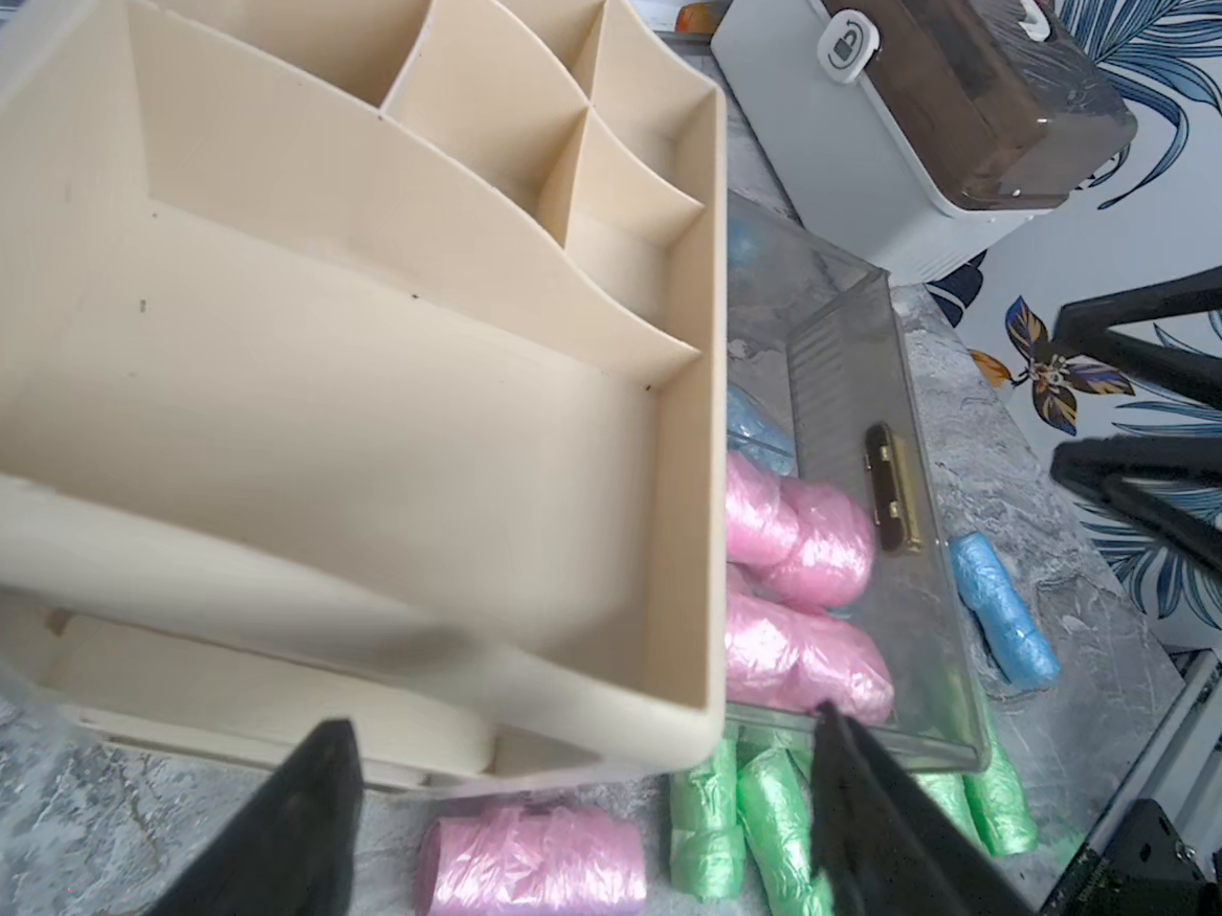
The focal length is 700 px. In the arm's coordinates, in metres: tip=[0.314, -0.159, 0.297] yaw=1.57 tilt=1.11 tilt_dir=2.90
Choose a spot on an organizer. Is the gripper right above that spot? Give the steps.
Organizer: at (221, 380)
Where the gripper would land: (318, 833)
Error right in the picture ≈ -0.063 m
Error up in the picture ≈ 0.069 m
Picture right, in the arm's axes = (cos(yaw), sin(yaw)) = (cos(1.57), sin(1.57)) = (0.001, 1.000)
Picture up, in the arm's axes = (-sin(yaw), cos(yaw)) = (-1.000, 0.001)
Move = error right × picture right + error up × picture up = -0.063 × (0.001, 1.000) + 0.069 × (-1.000, 0.001) = (-0.069, -0.063) m
Goal = tip + move = (0.314, -0.159) + (-0.069, -0.063) = (0.245, -0.222) m
Distance to move = √((-0.069)² + (-0.063)²) = 0.093 m
Lined up (within 0.02 m)? 0.093 ≥ 0.02, so no
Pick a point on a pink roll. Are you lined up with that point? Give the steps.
Pink roll: at (514, 869)
Where the gripper would land: (318, 833)
Error right in the picture ≈ 0.085 m
Error up in the picture ≈ -0.012 m
Picture right, in the arm's axes = (cos(yaw), sin(yaw)) = (cos(1.57), sin(1.57)) = (0.001, 1.000)
Picture up, in the arm's axes = (-sin(yaw), cos(yaw)) = (-1.000, 0.001)
Move = error right × picture right + error up × picture up = 0.085 × (0.001, 1.000) + (-0.012) × (-1.000, 0.001) = (0.012, 0.085) m
Goal = tip + move = (0.314, -0.159) + (0.012, 0.085) = (0.326, -0.074) m
Distance to move = √(0.012² + 0.085²) = 0.086 m
Lined up (within 0.02 m)? 0.086 ≥ 0.02, so no
